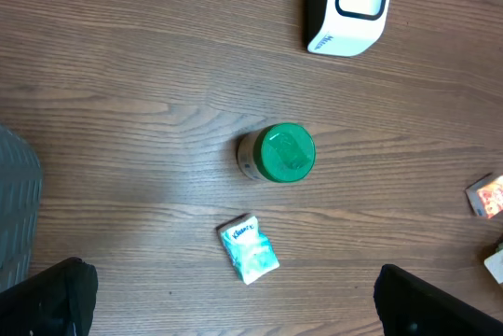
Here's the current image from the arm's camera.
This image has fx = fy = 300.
The Euclidean distance from the gripper fingertips to the green-lidded jar at x=278, y=148 is 9.3 in.
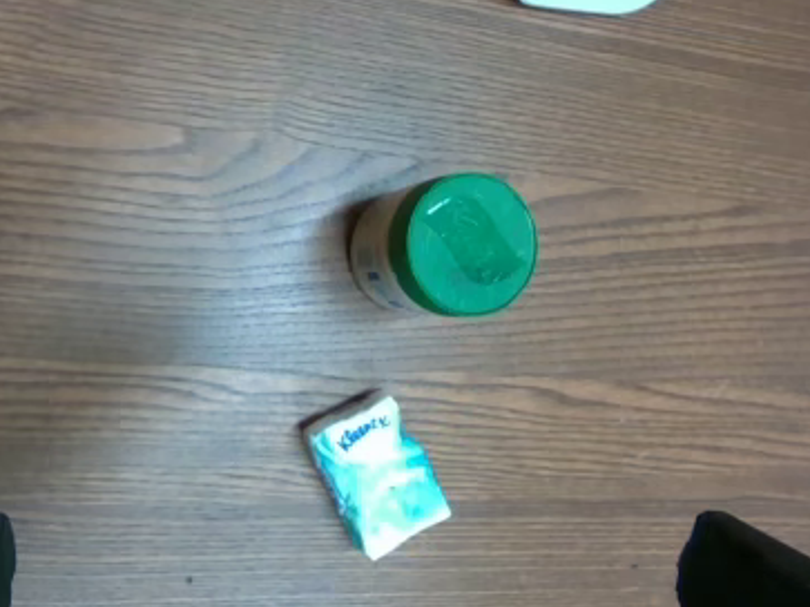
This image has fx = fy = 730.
The Euclidean distance from the gripper fingertips to the green-lidded jar at x=447, y=235 is 9.3 in.
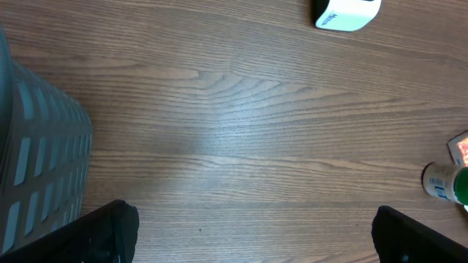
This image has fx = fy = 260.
The Euclidean distance from the gripper fingertips to the grey slatted basket at x=34, y=122 is 5.8 in.
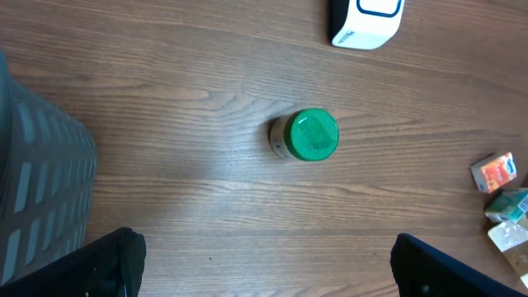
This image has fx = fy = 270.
The Euclidean distance from the gripper fingertips to the green-lidded jar at x=305, y=130 is 9.4 in.
